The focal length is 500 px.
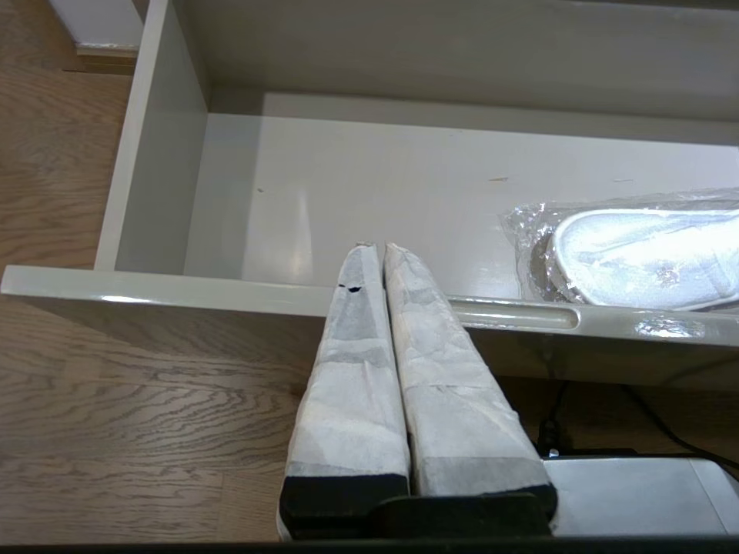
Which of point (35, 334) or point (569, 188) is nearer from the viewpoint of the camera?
point (569, 188)

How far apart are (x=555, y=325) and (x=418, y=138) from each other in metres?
0.342

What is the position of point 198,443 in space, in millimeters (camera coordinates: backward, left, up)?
(-840, 293, -286)

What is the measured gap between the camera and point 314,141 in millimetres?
573

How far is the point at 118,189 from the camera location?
366mm

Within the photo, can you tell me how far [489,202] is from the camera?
1.857 feet

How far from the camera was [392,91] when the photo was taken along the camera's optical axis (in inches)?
22.91

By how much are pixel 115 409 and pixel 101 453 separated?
75 mm

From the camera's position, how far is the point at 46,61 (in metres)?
1.049

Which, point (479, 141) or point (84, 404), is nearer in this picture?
point (479, 141)

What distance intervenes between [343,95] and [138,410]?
63.6 cm

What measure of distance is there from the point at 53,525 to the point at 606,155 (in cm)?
98.2

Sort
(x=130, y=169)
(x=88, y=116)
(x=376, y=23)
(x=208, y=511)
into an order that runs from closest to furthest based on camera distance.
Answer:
(x=130, y=169) < (x=376, y=23) < (x=208, y=511) < (x=88, y=116)

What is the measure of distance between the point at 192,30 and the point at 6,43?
2.918ft

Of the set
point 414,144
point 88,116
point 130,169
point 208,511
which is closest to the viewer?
point 130,169

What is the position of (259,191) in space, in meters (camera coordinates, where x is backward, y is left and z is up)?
(-0.550, 0.122, 0.095)

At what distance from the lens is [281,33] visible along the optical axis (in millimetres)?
491

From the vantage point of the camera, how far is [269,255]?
0.528 m

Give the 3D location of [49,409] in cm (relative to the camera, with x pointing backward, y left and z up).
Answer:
(-83.6, 56.0, -23.3)

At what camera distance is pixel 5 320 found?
875 mm

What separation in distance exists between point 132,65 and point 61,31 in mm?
146

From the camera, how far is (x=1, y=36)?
1.060 metres

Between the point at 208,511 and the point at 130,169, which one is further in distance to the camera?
the point at 208,511
